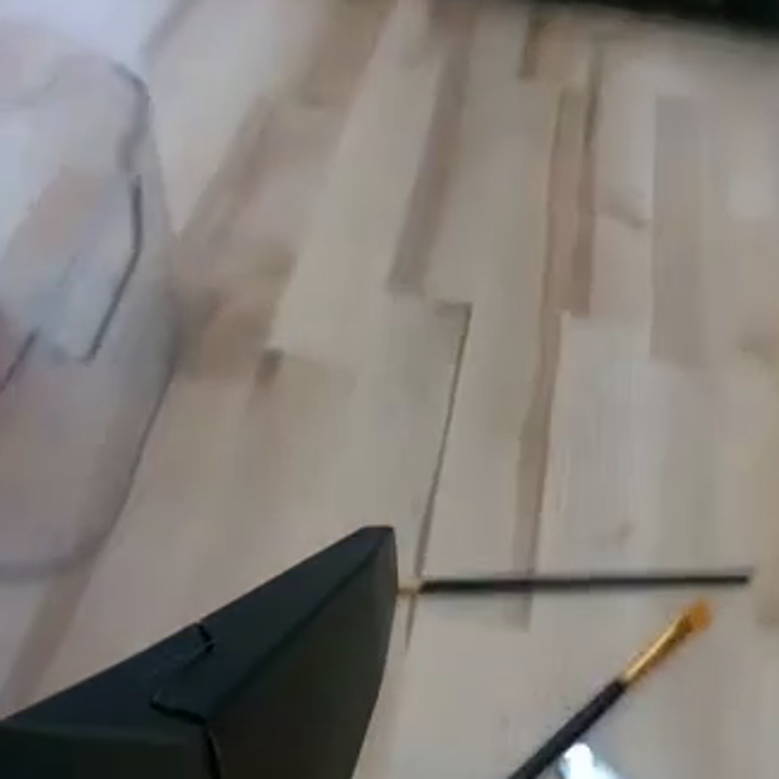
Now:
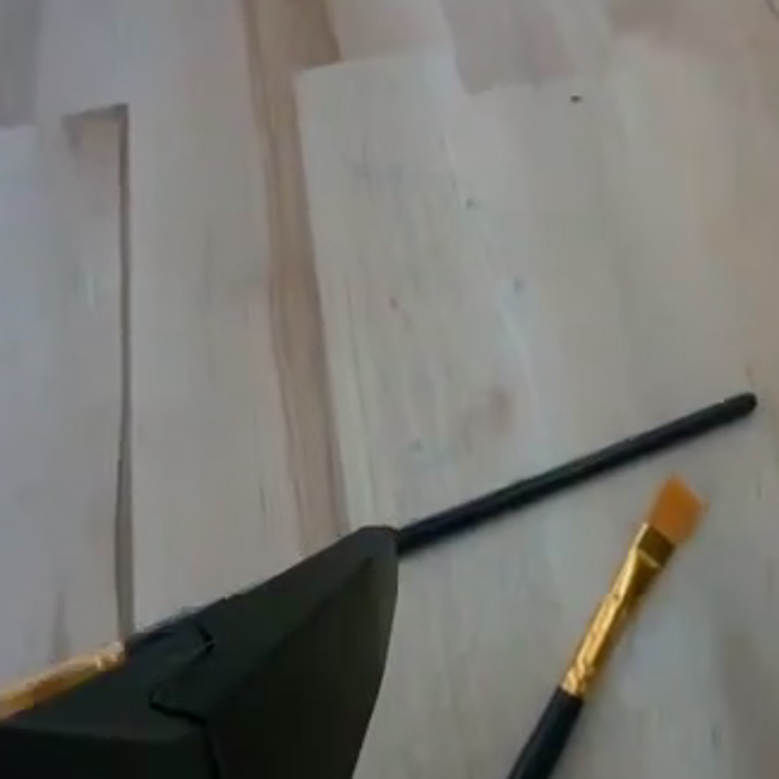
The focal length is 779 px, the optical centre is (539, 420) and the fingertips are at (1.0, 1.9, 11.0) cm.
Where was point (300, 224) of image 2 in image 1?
[547, 404]
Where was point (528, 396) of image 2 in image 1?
[638, 533]
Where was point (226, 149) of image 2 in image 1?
[518, 348]
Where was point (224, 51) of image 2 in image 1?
[528, 290]
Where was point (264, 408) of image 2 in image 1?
[508, 495]
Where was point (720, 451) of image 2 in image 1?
[724, 598]
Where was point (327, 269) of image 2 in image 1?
[555, 434]
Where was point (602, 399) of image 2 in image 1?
[677, 545]
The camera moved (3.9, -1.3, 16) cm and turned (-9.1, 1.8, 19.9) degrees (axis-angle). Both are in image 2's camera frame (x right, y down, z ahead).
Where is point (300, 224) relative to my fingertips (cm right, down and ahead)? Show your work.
Match in image 1: (547, 404)
Lens distortion: small
Without the rotation = (547, 404) rotated by (9.1, -1.8, -19.9) degrees = (495, 284)
Parallax in x = 495 - 300 = 195 px
Pixels from centre = 495 - 539 = -44 px
Depth = (focal length · move right - pixels from centre · move ahead) / parallax = (779 · 3.9 - (-44) · 16) / 195 = (3038.1 - (-704)) / 195 = 3742.1 / 195 = 19.2 cm
Right of the camera = (x - centre x) · depth / focal length = (300 - 539) · 19.2 / 779 = -5.9 cm
Down from the camera = (y - centre y) · depth / focal length = (224 - 420) · 19.2 / 779 = -4.8 cm
From the fingertips = (right, down, depth) - fingertips = (-5.9, -4.8, 19.2) - (1.0, 1.9, 11.0) = (-6.9, -6.7, 8.2) cm
Between the fingers? no
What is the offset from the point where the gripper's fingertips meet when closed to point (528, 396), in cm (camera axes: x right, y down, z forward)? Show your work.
Match in image 1: (638, 533)
Lens distortion: small
Without the rotation = (638, 533) rotated by (9.1, -1.8, -19.9) degrees = (624, 375)
Parallax in x = 624 - 528 = 96 px
Pixels from centre = 624 - 539 = 85 px
Depth = (focal length · move right - pixels from centre · move ahead) / parallax = (779 · 3.9 - 85 · 16) / 96 = (3038.1 - 1360) / 96 = 1678.1 / 96 = 17.5 cm
Right of the camera = (x - centre x) · depth / focal length = (528 - 539) · 17.5 / 779 = -0.2 cm
Down from the camera = (y - centre y) · depth / focal length = (396 - 420) · 17.5 / 779 = -0.5 cm
From the fingertips = (right, down, depth) - fingertips = (-0.2, -0.5, 17.5) - (1.0, 1.9, 11.0) = (-1.2, -2.4, 6.5) cm
Between the fingers? no
